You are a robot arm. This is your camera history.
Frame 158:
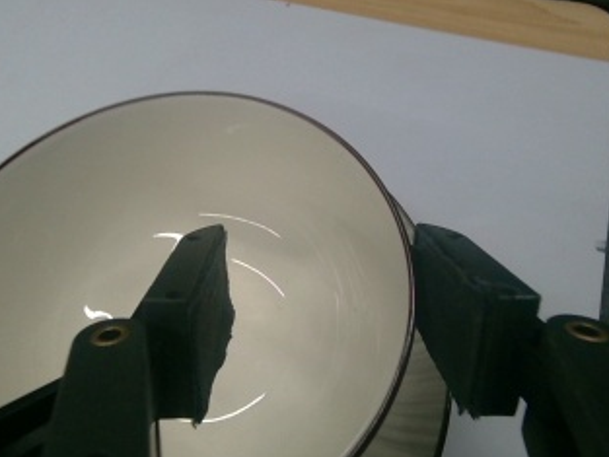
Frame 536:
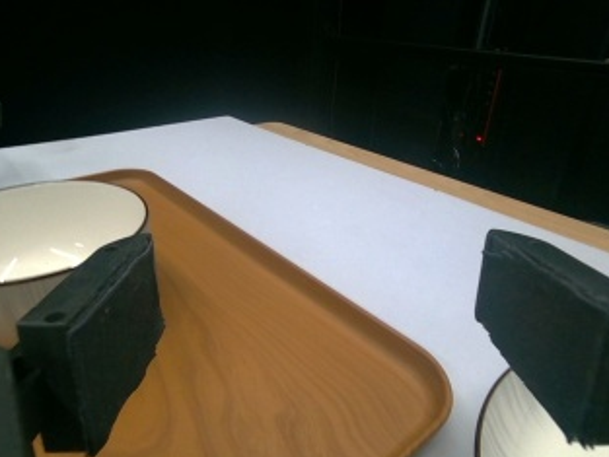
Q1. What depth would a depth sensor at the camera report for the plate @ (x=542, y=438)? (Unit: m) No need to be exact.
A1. 0.17

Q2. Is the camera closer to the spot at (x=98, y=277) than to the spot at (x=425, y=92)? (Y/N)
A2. Y

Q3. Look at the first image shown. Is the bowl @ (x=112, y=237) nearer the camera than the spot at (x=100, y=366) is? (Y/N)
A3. N

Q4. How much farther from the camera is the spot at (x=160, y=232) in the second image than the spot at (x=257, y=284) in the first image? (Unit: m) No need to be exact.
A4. 0.16

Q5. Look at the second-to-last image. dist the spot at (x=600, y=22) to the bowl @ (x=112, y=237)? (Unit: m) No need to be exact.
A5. 0.33

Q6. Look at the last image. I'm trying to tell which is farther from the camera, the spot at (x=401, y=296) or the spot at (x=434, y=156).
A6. spot at (x=434, y=156)

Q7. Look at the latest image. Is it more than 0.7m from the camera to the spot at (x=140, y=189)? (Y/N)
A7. N

